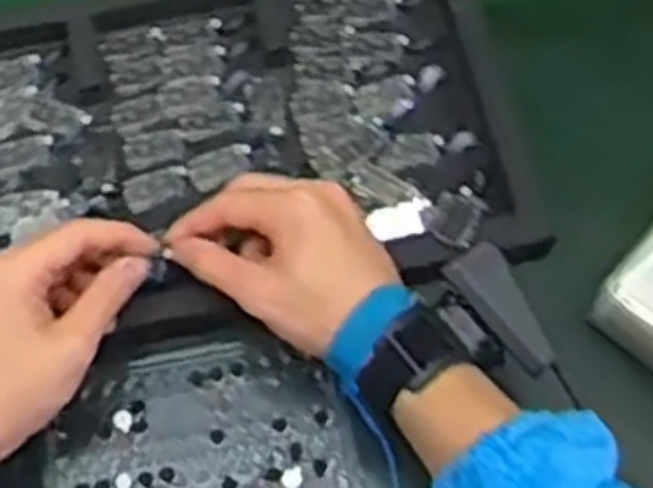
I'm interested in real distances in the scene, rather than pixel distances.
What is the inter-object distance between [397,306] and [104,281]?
0.500 ft

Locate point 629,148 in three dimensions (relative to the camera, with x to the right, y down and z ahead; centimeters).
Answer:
(17.2, -5.5, 66.1)

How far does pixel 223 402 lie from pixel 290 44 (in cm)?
22.9

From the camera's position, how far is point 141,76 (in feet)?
2.291

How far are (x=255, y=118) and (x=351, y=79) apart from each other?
6.5cm

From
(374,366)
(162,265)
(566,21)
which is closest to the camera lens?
(374,366)

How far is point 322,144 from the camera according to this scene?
68.7 centimetres

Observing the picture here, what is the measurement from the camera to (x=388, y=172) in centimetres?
68.0

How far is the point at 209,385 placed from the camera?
64.0cm

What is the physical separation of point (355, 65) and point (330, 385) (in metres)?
0.201

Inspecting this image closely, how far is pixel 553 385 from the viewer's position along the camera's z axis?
1.887ft

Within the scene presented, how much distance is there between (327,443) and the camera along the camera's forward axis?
0.630 meters

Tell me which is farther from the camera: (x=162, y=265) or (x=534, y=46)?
(x=534, y=46)

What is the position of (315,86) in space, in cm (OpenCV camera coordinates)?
(-0.7, -9.7, 70.0)

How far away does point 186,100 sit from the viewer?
27.36 inches

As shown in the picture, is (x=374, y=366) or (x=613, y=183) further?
(x=613, y=183)

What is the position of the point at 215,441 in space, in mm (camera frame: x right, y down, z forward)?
(-62, 109, 630)

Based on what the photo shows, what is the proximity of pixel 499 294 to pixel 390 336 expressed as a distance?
68mm

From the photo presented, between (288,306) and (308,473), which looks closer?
(288,306)

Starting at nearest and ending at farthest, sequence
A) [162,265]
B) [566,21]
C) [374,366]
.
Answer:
[374,366] < [162,265] < [566,21]

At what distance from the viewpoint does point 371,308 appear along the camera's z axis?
56.6 cm

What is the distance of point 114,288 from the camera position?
0.589m
